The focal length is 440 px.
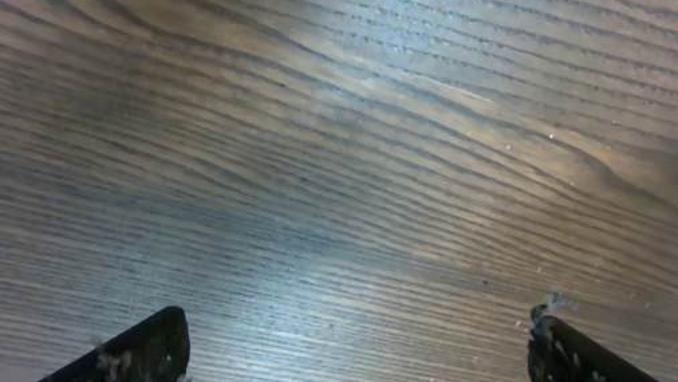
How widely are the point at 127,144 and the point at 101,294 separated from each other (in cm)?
6.4

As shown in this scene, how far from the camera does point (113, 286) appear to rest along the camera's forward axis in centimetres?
17.8

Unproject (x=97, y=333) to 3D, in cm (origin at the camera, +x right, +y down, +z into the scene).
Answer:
(-9.9, 5.8, 18.5)

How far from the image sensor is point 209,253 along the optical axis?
0.585ft

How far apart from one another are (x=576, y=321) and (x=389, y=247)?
11.1cm

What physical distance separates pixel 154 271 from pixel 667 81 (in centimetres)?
22.7

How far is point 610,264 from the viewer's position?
0.671ft

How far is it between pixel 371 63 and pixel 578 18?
0.272 feet

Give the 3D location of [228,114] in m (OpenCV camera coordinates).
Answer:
(-0.040, -0.028, 0.160)

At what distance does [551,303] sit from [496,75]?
4.62 inches

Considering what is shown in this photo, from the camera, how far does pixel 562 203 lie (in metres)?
0.189

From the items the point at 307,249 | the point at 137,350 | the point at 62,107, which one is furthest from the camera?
the point at 307,249

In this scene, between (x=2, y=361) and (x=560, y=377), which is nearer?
(x=560, y=377)

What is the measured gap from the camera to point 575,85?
6.69 inches

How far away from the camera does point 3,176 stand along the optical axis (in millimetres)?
159

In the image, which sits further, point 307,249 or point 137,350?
point 307,249

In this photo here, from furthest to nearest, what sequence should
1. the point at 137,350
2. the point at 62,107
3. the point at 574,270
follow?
1. the point at 574,270
2. the point at 62,107
3. the point at 137,350

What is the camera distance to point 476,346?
0.212 m

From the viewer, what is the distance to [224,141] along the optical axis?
0.163m

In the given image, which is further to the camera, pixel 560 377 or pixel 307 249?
pixel 307 249

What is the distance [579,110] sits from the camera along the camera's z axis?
174mm

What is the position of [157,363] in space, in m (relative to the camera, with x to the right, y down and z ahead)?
(-0.034, 0.032, 0.084)

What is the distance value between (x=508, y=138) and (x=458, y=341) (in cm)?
10.1
